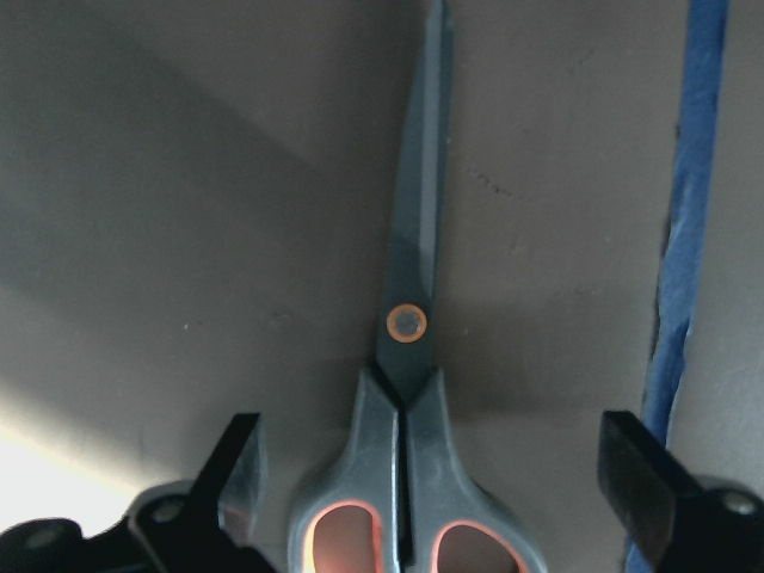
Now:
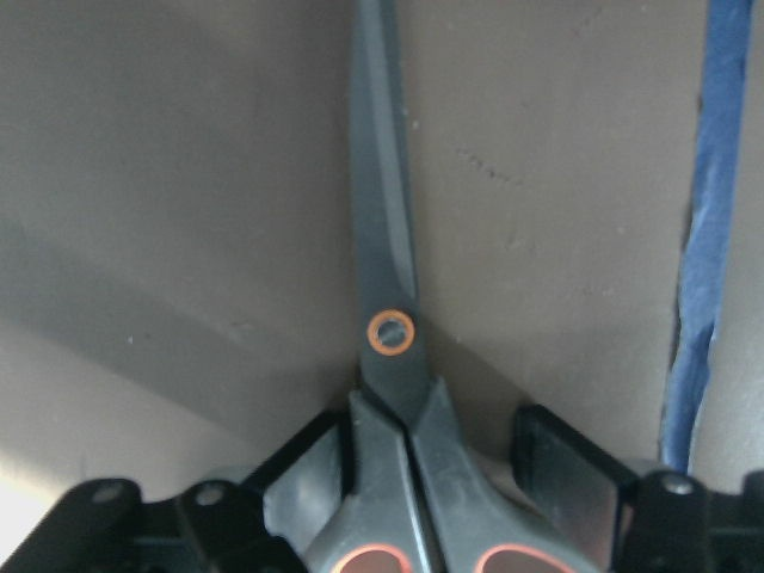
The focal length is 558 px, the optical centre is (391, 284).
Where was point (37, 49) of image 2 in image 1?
[116, 81]
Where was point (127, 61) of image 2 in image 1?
[190, 92]
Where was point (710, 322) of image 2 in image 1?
[686, 320]
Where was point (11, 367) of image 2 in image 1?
[84, 348]
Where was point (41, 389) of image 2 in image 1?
[108, 367]
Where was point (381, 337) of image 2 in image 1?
[397, 326]
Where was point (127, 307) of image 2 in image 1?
[183, 298]
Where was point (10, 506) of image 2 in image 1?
[78, 468]
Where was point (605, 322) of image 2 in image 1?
[594, 319]
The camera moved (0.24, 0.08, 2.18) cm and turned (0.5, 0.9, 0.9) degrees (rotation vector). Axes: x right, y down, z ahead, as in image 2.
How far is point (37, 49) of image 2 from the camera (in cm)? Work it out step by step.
In image 1: (116, 81)
Lens distortion: small
With the camera's turn undone = (116, 81) rotated by (-0.5, -0.9, -0.9) degrees = (103, 89)
Shift in x = 103 - 37 = 66 px
Pixels from centre = 103 - 391 = -288 px
Depth = (focal length * move right - pixels from centre * move ahead) / shift = (558 * 0.24 - (-288) * 2.18) / 66 = (133.92 - (-627.84)) / 66 = 761.76 / 66 = 11.5 cm
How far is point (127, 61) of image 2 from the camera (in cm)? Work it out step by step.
In image 1: (190, 92)
Lens distortion: small
With the camera's turn undone = (190, 92) rotated by (-0.5, -0.9, -0.9) degrees = (178, 100)
Shift in x = 178 - 127 = 51 px
Pixels from centre = 178 - 391 = -213 px
Depth = (focal length * move right - pixels from centre * move ahead) / shift = (558 * 0.24 - (-213) * 2.18) / 51 = (133.92 - (-464.34)) / 51 = 598.26 / 51 = 11.7 cm
